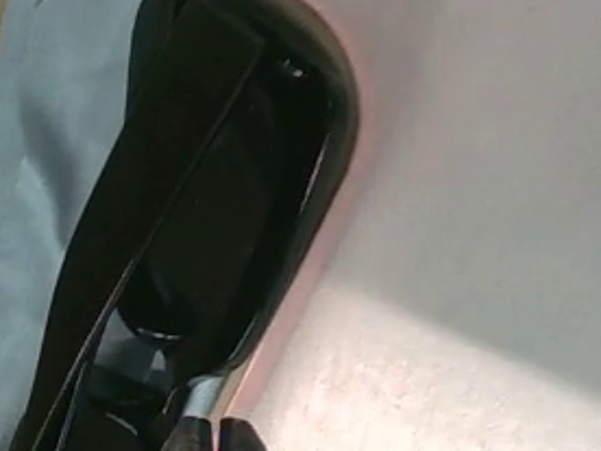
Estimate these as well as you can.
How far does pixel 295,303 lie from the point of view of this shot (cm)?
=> 18
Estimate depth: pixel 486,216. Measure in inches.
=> 6
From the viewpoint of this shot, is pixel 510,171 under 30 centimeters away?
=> yes
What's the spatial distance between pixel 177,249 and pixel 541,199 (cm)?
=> 6
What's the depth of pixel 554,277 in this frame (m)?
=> 0.16
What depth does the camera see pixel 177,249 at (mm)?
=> 155
